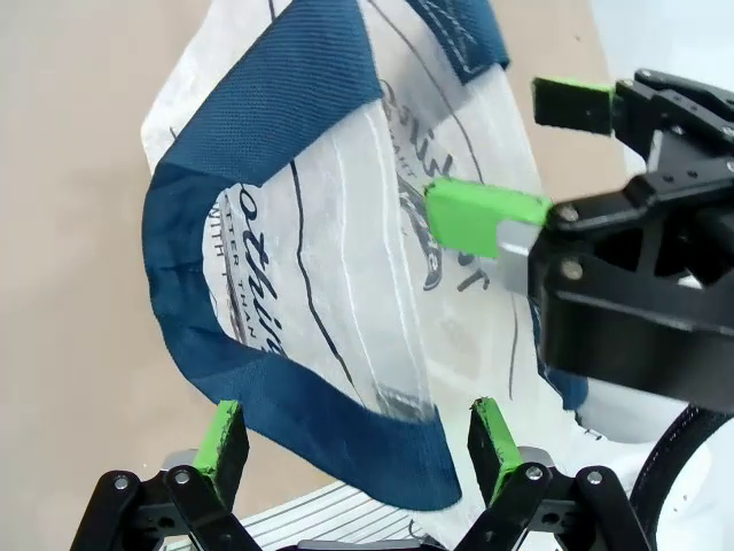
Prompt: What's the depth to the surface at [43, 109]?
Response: 0.252 m.

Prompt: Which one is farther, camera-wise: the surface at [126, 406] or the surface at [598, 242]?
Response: The surface at [126, 406].

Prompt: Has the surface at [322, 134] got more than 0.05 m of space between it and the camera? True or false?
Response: True.

